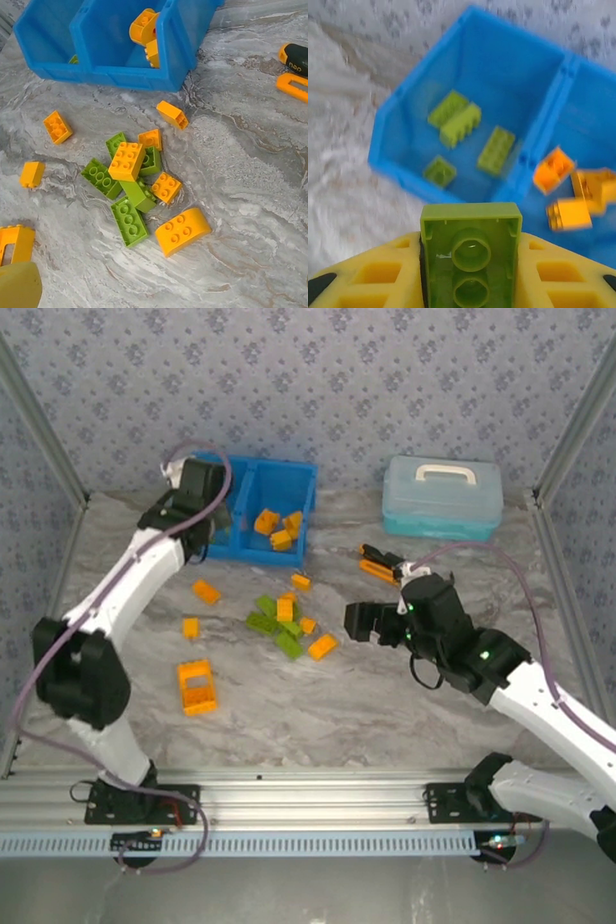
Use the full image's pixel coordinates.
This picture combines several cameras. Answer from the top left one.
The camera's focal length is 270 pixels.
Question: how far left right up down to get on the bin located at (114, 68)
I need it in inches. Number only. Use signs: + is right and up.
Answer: -3, +1

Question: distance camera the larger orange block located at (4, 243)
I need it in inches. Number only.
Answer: 16

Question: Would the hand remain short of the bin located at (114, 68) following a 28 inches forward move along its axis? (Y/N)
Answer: N

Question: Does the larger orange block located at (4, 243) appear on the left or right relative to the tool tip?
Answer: left

